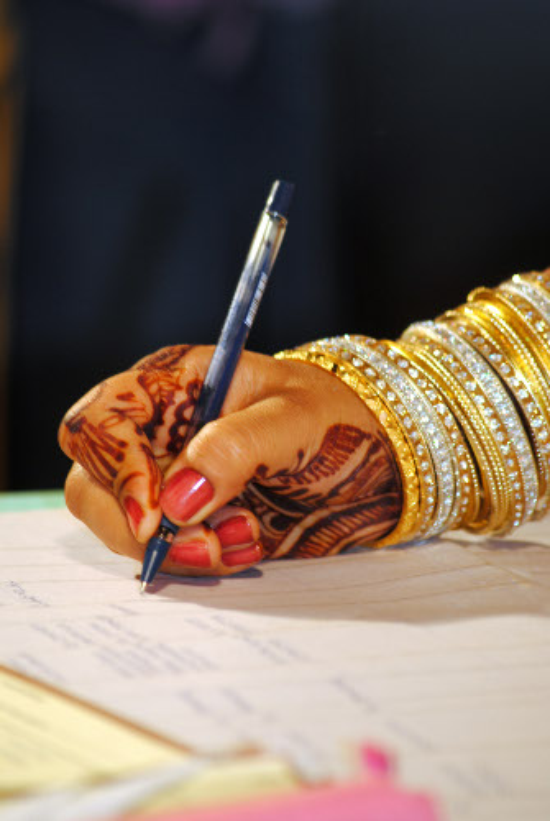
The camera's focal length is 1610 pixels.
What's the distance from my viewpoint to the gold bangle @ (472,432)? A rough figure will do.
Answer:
Approximately 51cm.
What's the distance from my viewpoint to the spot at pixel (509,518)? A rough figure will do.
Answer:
Approximately 51cm.
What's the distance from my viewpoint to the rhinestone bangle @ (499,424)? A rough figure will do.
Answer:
Approximately 51cm.
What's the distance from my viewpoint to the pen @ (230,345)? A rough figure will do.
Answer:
Approximately 50cm.
